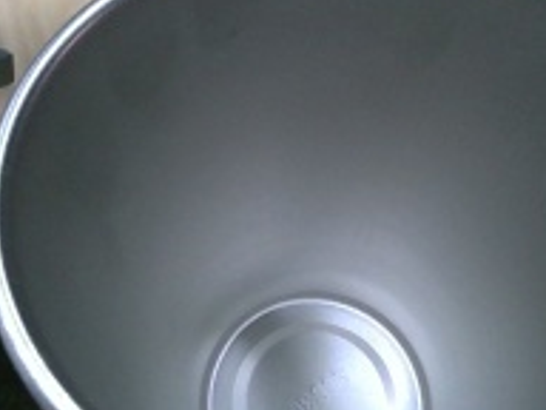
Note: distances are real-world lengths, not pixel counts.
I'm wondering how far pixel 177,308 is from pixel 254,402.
2.7 centimeters
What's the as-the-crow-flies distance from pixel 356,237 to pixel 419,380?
2.9 centimeters
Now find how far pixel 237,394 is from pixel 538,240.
6.4 centimeters
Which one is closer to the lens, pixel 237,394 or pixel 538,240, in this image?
Pixel 538,240
